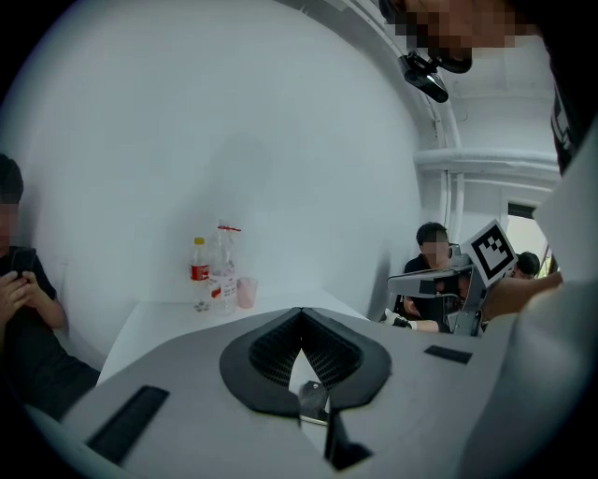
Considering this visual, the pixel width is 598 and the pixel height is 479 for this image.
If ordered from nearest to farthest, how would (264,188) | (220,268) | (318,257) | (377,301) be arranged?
(220,268) < (264,188) < (318,257) < (377,301)

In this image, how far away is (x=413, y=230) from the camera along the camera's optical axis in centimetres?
135.1

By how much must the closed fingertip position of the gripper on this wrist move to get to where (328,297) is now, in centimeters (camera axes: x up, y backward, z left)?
(-22.2, -52.5, -12.6)

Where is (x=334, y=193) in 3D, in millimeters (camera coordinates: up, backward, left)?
(217, -639, -160)

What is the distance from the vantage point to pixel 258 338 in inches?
2.50

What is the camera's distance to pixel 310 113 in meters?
0.50

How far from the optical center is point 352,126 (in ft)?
2.10

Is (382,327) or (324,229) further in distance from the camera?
(324,229)

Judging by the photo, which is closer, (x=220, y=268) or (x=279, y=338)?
(x=279, y=338)

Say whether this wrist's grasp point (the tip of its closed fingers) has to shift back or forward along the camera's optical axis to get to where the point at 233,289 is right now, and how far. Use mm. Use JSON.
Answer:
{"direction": "forward", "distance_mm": 290}

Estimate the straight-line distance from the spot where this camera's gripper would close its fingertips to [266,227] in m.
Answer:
0.43

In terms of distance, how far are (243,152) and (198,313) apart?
0.55 metres

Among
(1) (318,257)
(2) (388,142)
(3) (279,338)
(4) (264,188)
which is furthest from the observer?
(2) (388,142)

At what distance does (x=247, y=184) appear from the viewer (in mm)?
439

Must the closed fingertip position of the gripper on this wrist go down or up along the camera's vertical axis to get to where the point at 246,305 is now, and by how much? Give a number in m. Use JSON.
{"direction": "down", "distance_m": 0.185}

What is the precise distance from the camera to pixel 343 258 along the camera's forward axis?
75.5cm

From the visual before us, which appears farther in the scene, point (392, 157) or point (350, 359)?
point (392, 157)

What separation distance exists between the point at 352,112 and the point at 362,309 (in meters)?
1.34

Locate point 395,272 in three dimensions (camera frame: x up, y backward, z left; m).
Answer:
(-0.336, -1.229, -0.950)

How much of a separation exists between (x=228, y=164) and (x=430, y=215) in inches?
92.75

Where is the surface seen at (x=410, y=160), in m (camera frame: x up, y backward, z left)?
(0.823, -1.140, -1.155)

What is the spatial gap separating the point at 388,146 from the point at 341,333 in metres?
1.28

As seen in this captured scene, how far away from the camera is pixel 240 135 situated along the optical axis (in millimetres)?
389

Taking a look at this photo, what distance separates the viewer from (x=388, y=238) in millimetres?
1007

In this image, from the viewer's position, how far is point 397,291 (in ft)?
0.59

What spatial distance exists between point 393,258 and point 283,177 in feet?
3.89

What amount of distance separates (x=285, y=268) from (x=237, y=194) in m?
0.34
